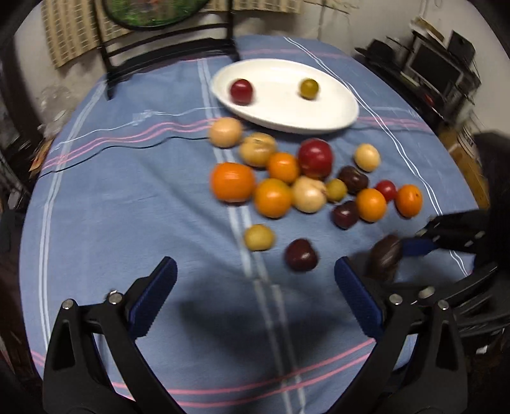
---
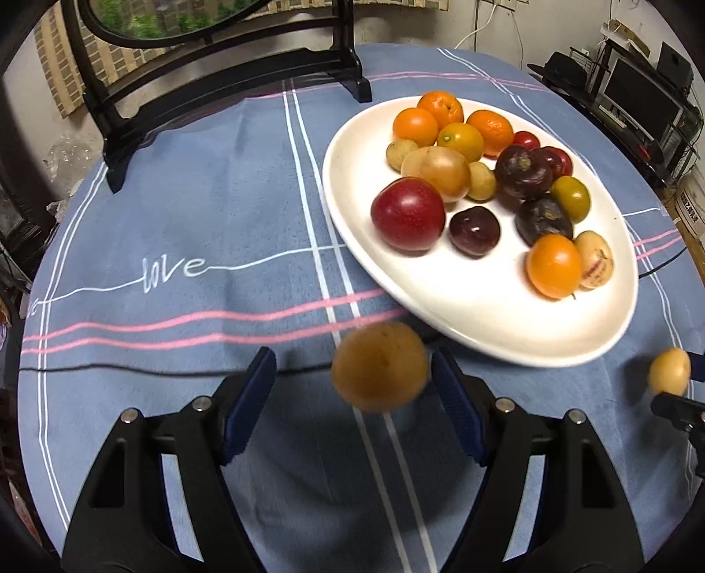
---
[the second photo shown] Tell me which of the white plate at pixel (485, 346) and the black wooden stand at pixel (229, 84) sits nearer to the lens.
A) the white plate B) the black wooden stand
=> A
